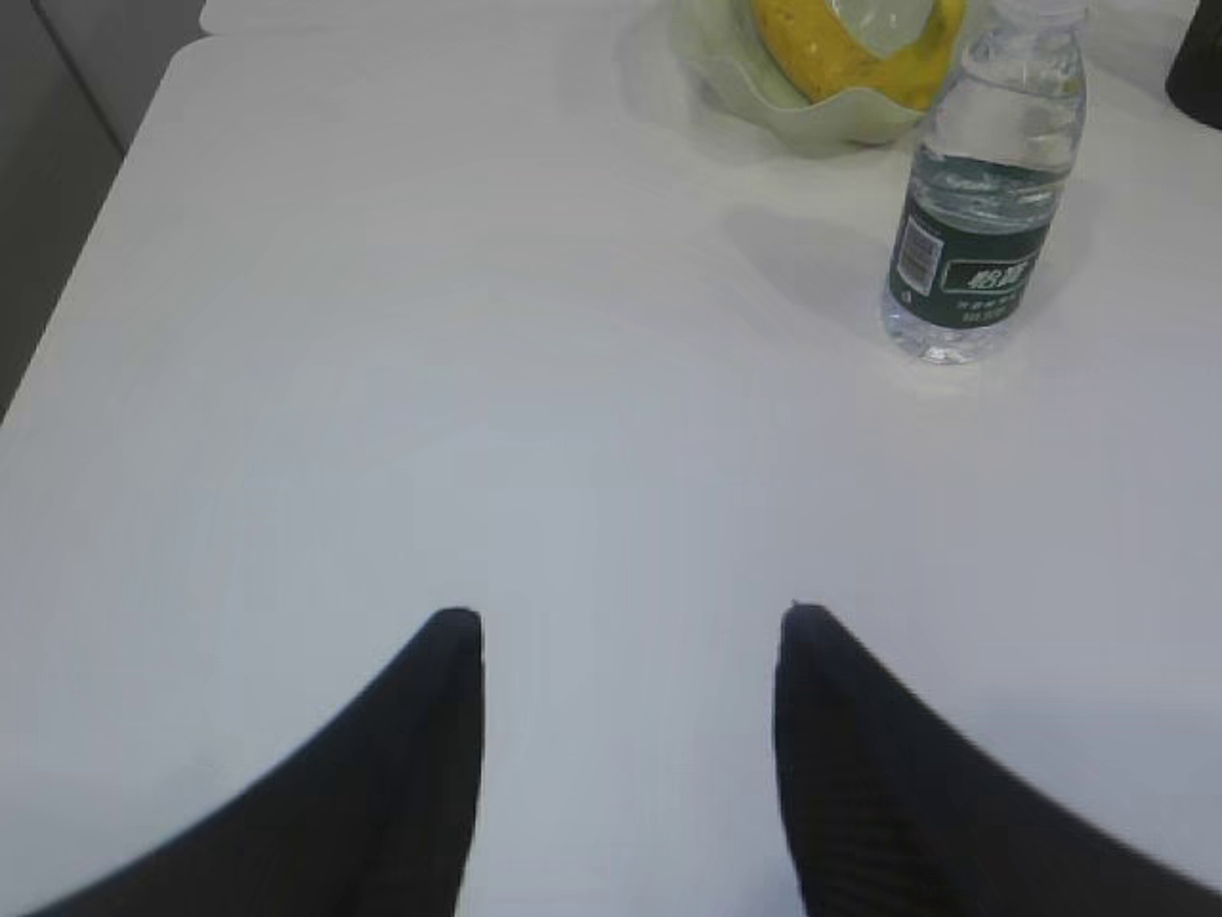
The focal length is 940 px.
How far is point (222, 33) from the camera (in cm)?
65.1
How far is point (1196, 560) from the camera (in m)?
0.369
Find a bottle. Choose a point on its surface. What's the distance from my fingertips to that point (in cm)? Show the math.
Where the fingertips would meet: pixel (628, 675), depth ≈ 12.0 cm
Bottle: pixel (1003, 128), depth ≈ 34.3 cm
Ahead = object depth - fingertip depth = 34.3 - 12.0 = 22.3 cm
Right of the fingertips ≈ 14.0 cm
Down from the fingertips ≈ -14.0 cm
Total distance = √(ahead² + right² + down²) = √(22.3² + 14.0² + (-14.0)²) = 29.8 cm
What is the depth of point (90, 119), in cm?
139.9
